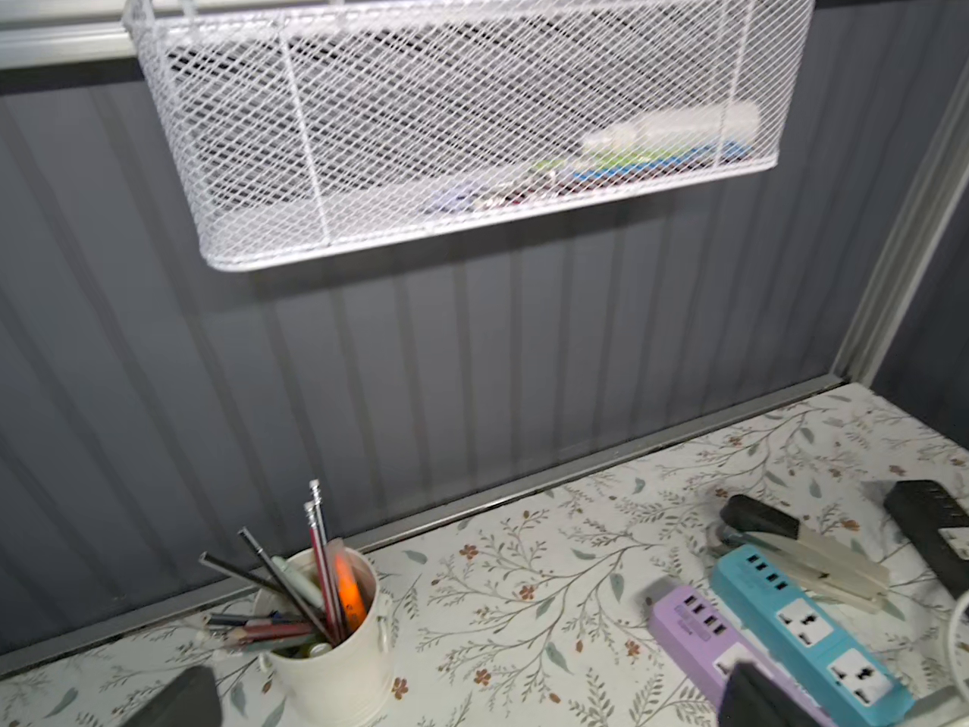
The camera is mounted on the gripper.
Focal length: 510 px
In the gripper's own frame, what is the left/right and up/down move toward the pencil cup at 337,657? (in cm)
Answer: Move 9.2 centimetres to the left and 22.9 centimetres down.
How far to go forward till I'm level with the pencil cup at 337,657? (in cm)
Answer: About 18.6 centimetres.
